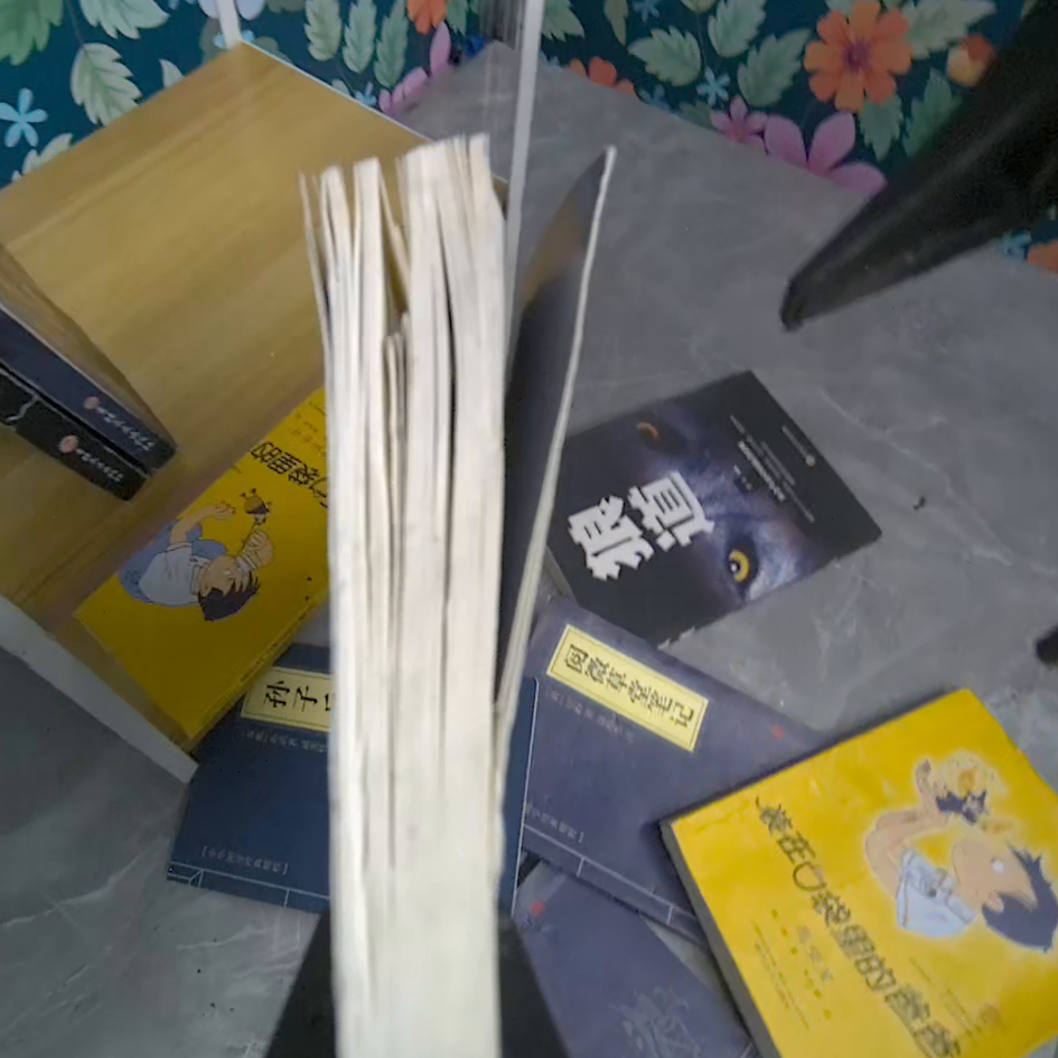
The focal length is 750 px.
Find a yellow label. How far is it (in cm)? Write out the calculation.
Pixel: (589, 666)
Opposite edges: (556, 649), (699, 726)
Size in the image = √((699 − 556)² + (726 − 649)²) = 162 px
Real size ≈ 9.2 cm
Depth = focal length × real size / size in the image = 750 × 9.2 / 162 = 42.6 cm
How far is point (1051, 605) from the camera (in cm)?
49.2
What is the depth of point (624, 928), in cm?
38.7
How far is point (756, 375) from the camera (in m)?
0.593
